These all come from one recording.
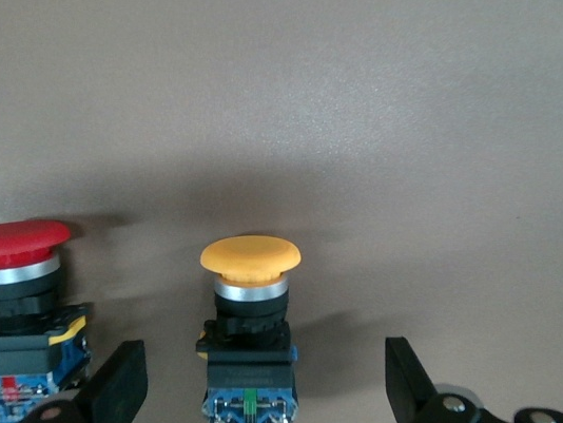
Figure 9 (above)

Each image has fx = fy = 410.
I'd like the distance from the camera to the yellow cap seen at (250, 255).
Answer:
160 millimeters
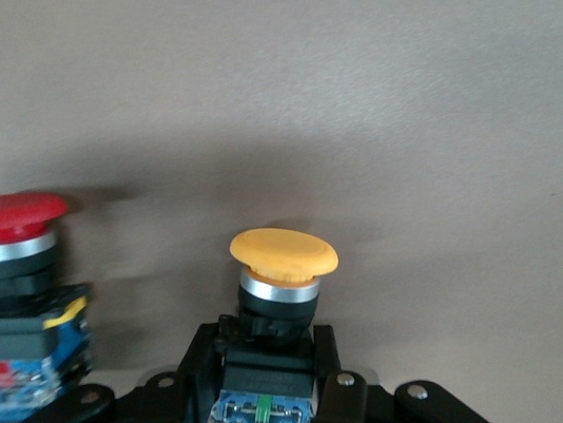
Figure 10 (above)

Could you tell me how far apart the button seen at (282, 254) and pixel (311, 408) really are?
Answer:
58 millimeters
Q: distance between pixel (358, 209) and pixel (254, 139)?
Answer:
51 millimeters
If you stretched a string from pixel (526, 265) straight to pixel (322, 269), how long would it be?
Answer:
99 millimeters
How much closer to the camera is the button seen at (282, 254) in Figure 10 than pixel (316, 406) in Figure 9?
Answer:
54 millimeters
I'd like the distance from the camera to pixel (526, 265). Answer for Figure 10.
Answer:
174 millimeters
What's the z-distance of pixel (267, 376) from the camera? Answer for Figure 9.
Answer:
161 millimeters
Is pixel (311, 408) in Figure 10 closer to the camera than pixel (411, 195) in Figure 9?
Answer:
yes
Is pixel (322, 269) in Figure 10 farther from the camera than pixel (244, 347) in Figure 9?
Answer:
no
